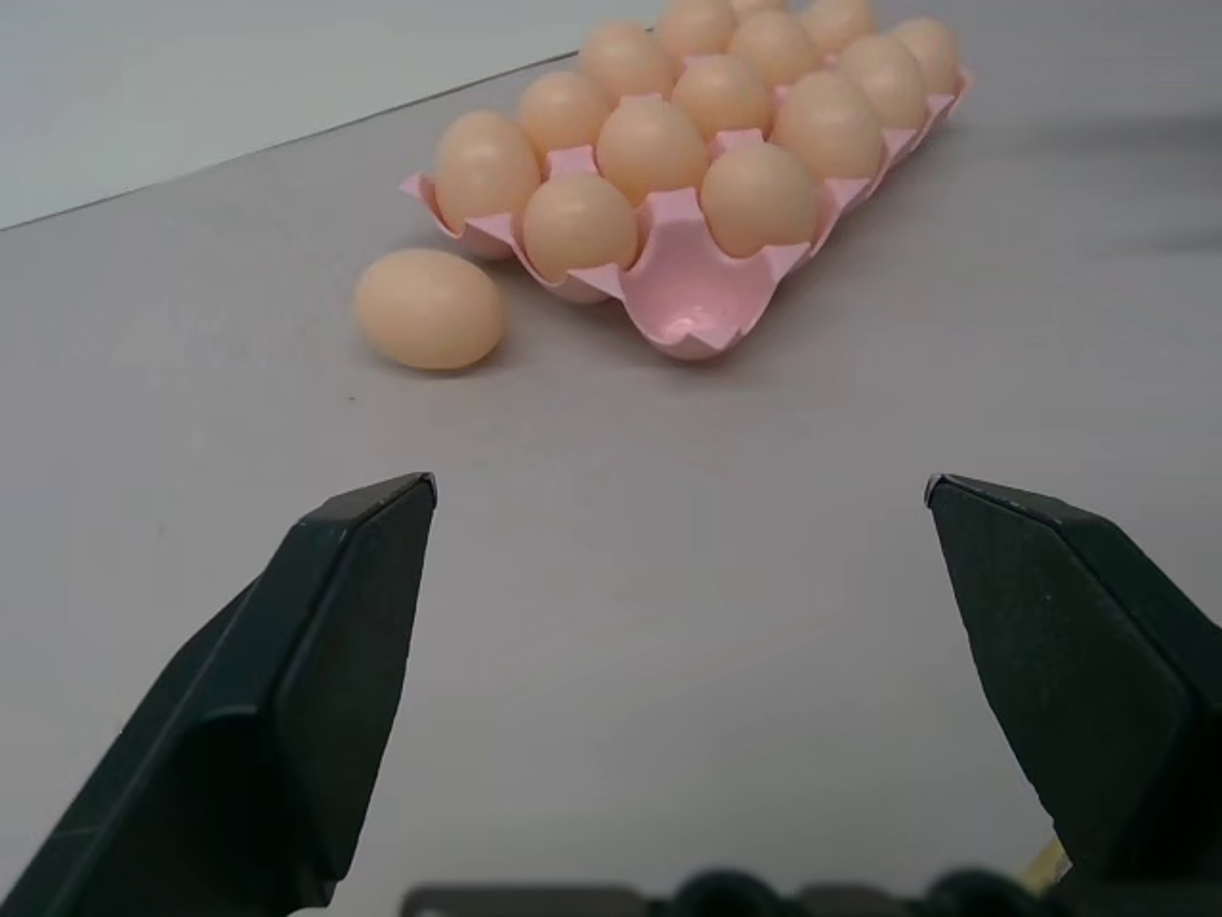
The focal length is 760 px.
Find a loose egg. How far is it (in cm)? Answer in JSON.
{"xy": [430, 310], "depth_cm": 22.6}
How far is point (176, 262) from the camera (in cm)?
28.3
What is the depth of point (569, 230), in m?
0.237
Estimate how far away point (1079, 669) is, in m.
0.071
